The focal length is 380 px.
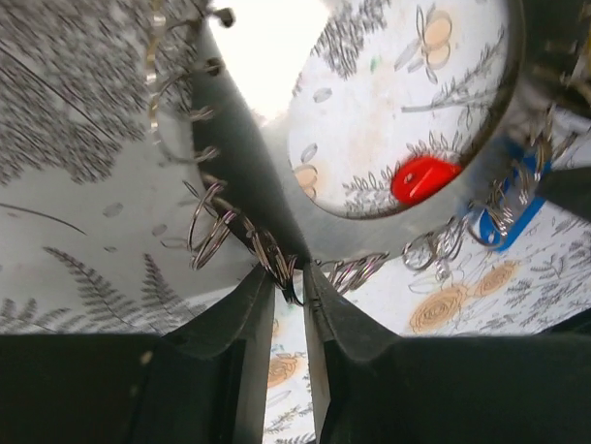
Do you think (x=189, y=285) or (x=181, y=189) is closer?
(x=181, y=189)

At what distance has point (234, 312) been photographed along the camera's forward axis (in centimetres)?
9.1

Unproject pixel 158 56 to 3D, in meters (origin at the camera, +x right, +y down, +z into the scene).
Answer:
(-0.033, -0.040, 0.091)

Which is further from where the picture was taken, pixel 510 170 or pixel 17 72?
pixel 510 170

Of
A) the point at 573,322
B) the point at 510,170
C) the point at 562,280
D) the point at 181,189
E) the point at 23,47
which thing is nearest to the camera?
the point at 23,47

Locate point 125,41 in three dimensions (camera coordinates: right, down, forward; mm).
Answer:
(-39, -42, 87)

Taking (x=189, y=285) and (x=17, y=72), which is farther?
(x=189, y=285)

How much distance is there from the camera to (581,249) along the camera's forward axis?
0.258 meters

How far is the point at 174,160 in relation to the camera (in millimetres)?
109

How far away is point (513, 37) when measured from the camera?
0.421ft

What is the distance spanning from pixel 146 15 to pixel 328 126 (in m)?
0.060

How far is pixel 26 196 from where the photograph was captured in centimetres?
9.9

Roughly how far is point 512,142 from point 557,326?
0.881 ft

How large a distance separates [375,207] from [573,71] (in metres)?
0.086

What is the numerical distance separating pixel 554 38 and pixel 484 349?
0.142 meters

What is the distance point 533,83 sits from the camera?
0.142m

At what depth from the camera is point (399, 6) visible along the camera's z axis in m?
0.107

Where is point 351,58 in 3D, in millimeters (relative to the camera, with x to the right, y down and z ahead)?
(16, -48, 111)

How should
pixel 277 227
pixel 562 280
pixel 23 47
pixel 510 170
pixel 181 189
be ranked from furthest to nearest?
1. pixel 562 280
2. pixel 510 170
3. pixel 277 227
4. pixel 181 189
5. pixel 23 47

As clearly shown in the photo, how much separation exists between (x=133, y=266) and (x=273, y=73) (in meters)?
0.076

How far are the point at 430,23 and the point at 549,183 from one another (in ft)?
0.214

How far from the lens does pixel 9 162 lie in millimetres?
92

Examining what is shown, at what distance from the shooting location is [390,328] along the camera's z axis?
8.69 inches
